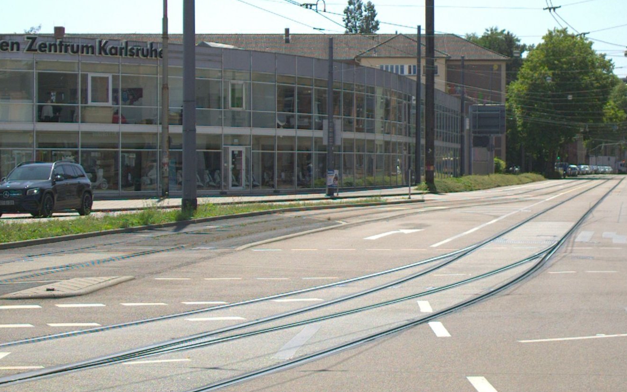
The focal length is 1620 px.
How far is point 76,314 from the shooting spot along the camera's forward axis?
16395mm

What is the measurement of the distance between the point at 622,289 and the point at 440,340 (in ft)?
21.3

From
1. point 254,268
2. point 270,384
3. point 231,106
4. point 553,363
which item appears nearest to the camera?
point 270,384

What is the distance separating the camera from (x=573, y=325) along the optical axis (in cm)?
1519

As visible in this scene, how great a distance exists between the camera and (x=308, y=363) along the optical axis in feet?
41.4

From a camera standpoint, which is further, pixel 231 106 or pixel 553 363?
pixel 231 106

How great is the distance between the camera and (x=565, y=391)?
1064 cm

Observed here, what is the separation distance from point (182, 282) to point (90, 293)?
7.68ft

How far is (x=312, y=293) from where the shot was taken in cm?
1951

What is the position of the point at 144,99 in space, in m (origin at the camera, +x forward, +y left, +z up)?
(78.02, 8.15, 4.64)

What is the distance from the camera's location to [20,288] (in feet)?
62.5

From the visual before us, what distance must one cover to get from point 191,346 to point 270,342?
82 centimetres

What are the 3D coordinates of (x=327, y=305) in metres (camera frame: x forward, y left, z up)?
(17.82, -0.15, -1.20)

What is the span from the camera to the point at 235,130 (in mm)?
79392

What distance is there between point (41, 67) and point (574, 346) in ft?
202

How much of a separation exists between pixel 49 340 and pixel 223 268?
953 centimetres

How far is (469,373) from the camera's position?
11.8 m

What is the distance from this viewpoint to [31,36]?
7151cm

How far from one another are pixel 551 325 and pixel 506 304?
2767 mm

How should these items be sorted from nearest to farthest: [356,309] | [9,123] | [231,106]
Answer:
[356,309], [9,123], [231,106]

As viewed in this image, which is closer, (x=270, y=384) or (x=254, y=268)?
(x=270, y=384)

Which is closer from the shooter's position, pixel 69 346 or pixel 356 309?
pixel 69 346

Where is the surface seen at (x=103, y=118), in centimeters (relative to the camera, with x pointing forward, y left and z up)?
(7381, 958, 349)
